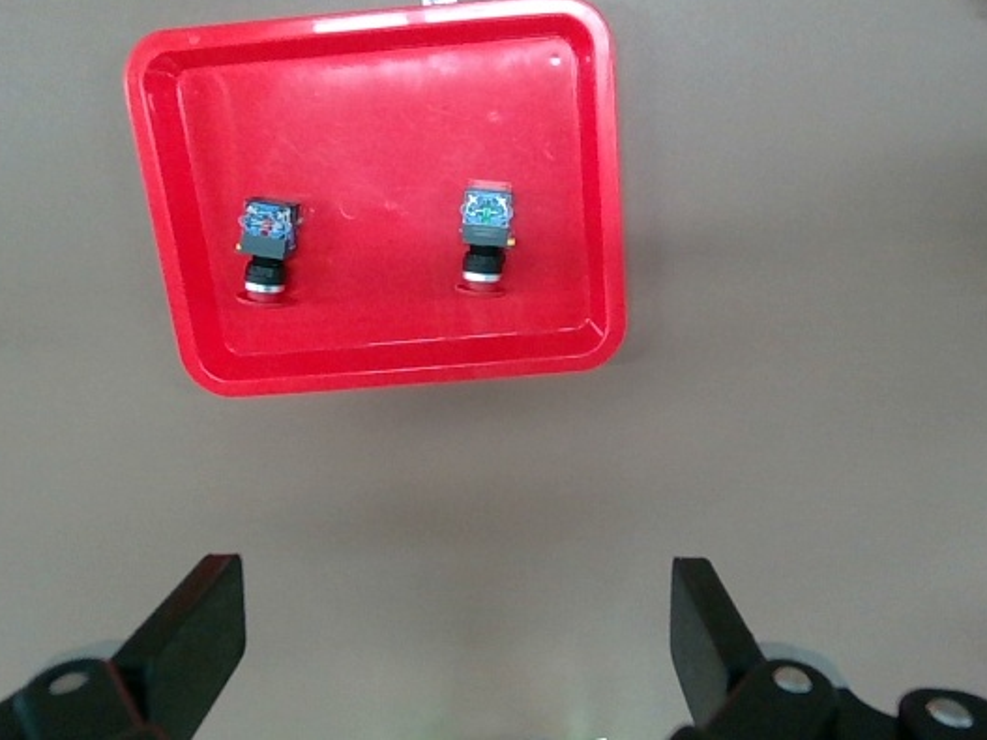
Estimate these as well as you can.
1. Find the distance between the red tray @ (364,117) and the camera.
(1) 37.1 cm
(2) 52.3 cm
(2)
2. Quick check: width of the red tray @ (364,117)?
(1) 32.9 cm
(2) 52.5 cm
(1)
